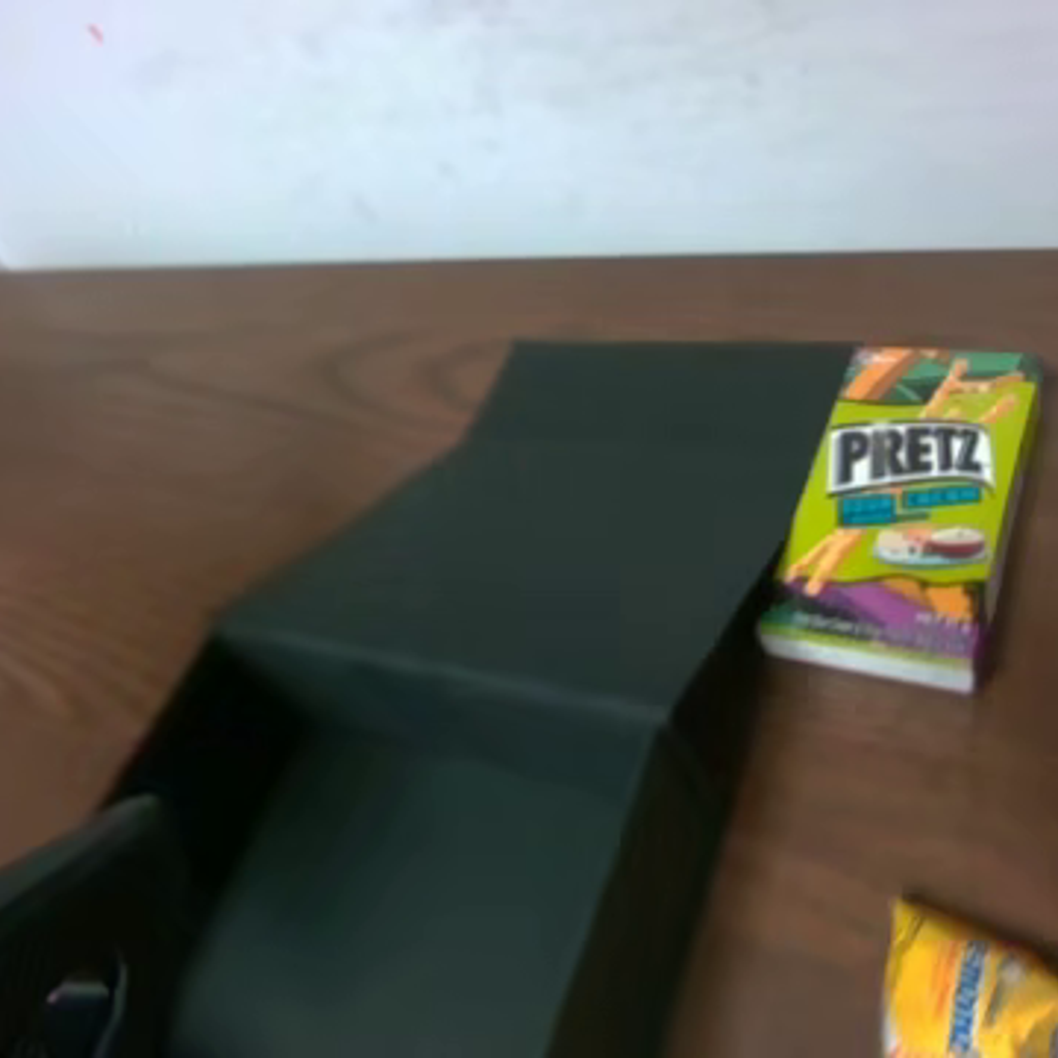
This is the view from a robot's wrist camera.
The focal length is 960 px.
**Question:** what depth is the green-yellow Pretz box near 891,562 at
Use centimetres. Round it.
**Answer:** Estimated at 35 cm.

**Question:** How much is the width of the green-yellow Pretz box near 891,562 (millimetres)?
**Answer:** It's about 77 mm across.

